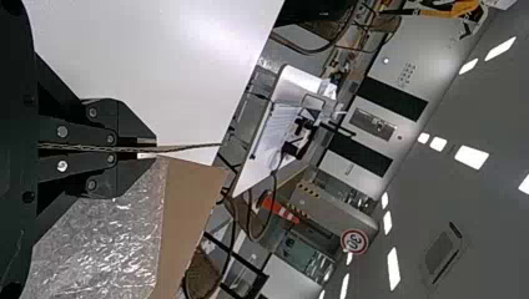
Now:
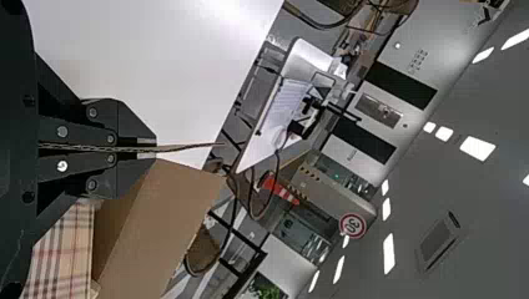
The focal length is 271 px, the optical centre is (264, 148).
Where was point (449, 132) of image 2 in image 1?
[443, 142]
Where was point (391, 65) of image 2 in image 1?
[381, 79]
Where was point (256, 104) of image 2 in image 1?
[250, 125]
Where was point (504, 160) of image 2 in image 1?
[499, 167]
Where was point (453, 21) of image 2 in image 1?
[437, 36]
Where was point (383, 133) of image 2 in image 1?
[379, 146]
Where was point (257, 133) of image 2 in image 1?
[251, 157]
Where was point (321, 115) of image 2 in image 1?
[314, 134]
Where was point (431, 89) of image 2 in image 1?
[422, 100]
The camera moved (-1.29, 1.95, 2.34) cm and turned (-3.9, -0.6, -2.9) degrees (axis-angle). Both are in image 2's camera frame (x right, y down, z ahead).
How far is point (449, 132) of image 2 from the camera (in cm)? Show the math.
In image 1: (443, 142)
Lens distortion: small
Corrected for the turn = (443, 142) rotated by (3.9, 0.6, 2.9) degrees = (448, 133)
Shift in x = 448 - 449 = -1 px, too small to triangulate
Estimated depth ~ 595.1 cm
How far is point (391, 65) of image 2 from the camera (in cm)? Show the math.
In image 1: (381, 79)
Lens distortion: small
Corrected for the turn = (381, 79) rotated by (3.9, 0.6, 2.9) degrees = (391, 65)
Shift in x = 391 - 391 = 0 px, too small to triangulate
Estimated depth ~ 858.4 cm
